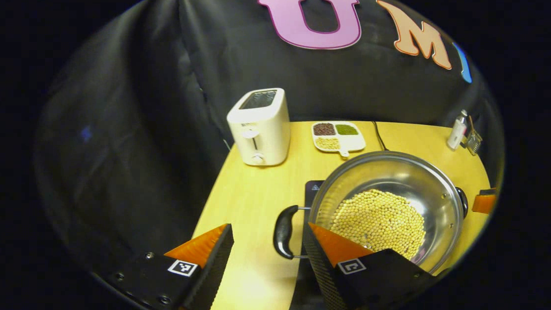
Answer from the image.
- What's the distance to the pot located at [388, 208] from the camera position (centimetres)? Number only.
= 20.6
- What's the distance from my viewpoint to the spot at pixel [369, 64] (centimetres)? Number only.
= 35.5
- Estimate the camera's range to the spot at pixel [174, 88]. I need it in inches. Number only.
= 15.3
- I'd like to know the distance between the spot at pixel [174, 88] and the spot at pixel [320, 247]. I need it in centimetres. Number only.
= 56.3
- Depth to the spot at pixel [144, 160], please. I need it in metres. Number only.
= 0.315
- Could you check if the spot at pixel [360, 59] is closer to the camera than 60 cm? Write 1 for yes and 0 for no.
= 1
